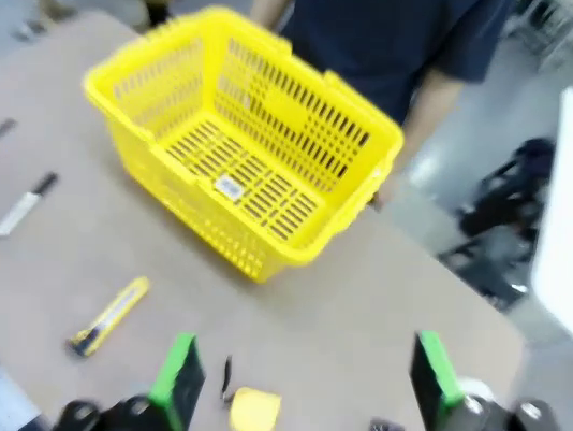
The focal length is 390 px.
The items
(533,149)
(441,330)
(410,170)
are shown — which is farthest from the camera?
(410,170)

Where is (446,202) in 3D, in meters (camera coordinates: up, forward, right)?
(0.072, 2.016, 0.880)

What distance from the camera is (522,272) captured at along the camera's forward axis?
132.8 cm

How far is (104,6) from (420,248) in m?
2.439

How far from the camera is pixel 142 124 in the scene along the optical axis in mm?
546

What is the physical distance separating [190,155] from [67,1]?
7.619 feet

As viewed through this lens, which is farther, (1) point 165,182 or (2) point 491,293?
(2) point 491,293

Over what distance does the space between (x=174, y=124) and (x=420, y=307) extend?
1.650ft

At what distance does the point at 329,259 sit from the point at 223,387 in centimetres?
25.2

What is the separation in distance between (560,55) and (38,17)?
17.776 feet

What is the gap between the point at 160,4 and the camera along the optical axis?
5.818 feet

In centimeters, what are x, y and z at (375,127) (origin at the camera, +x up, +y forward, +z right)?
(11.8, 50.2, 11.8)

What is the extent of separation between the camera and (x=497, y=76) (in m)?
2.942

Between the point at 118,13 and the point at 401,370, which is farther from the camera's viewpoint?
the point at 118,13

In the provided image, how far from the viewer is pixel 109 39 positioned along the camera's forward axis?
28.44 inches

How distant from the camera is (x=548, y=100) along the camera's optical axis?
10.207 feet

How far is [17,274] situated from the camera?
461 mm

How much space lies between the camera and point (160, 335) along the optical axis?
0.483 m

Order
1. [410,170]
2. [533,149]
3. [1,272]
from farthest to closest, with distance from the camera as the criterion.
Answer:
1. [410,170]
2. [533,149]
3. [1,272]

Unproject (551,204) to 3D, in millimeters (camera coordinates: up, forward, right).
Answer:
(29, 863, 696)

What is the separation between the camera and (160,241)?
545mm

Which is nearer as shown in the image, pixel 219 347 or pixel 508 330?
pixel 219 347

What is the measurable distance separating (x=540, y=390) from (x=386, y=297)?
1670 millimetres
